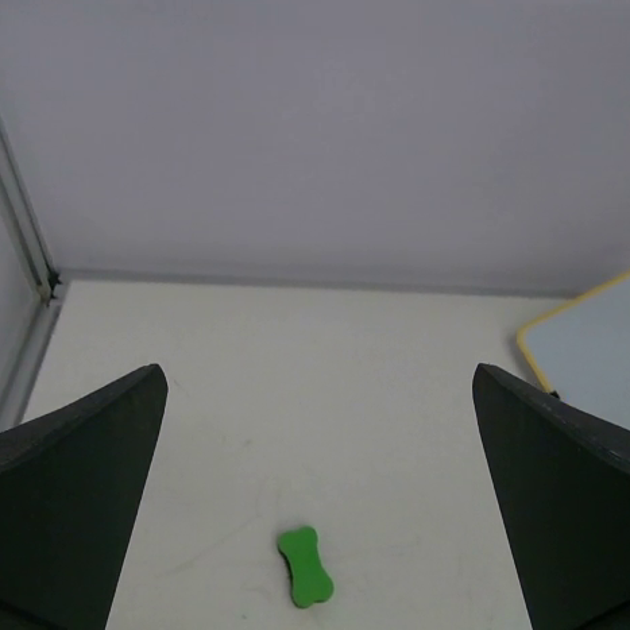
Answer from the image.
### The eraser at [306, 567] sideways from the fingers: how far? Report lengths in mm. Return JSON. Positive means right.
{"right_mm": -15}

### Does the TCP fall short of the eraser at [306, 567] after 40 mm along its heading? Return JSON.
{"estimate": true}

